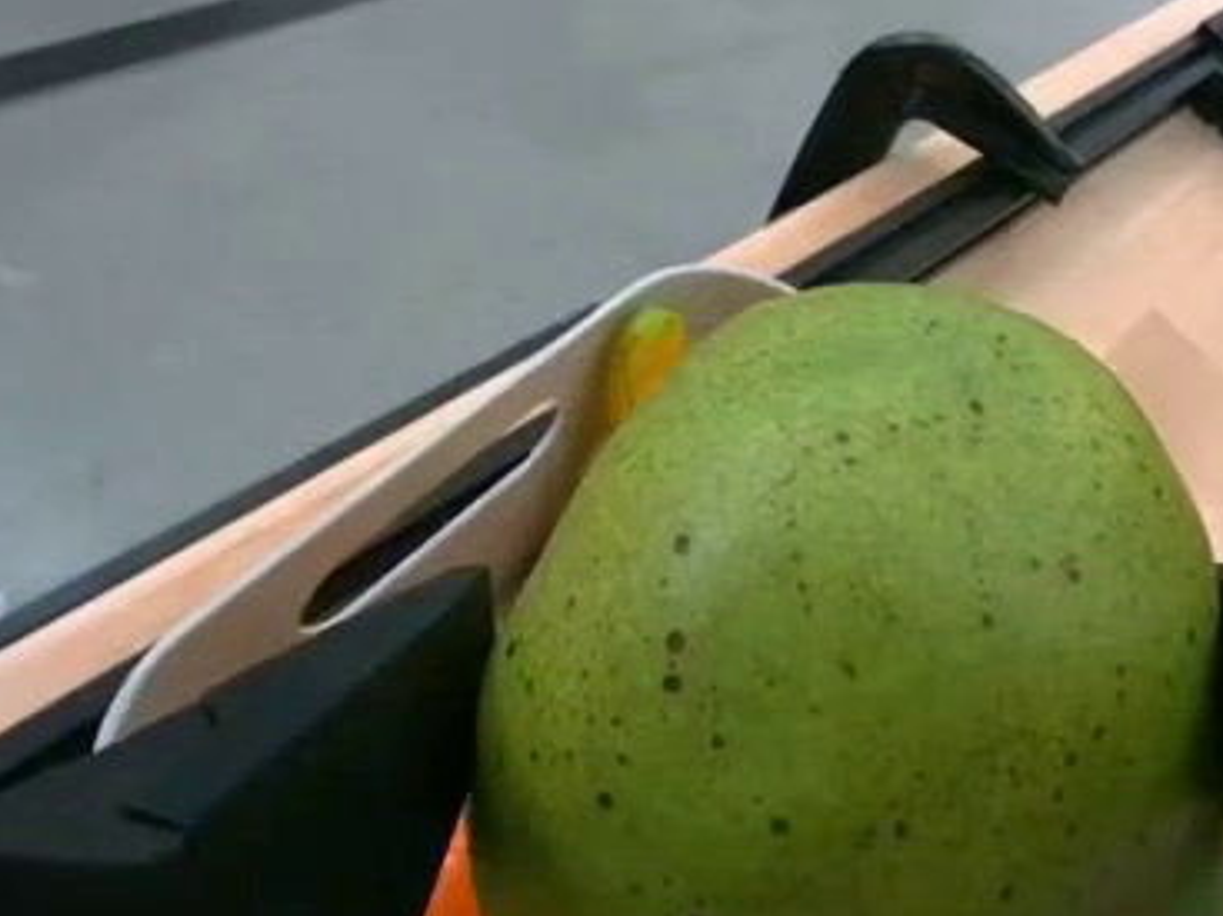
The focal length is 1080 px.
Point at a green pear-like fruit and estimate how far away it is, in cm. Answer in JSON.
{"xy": [851, 777], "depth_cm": 7.8}
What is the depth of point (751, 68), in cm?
177.2
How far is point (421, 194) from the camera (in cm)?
142.1
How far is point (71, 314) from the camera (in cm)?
118.7
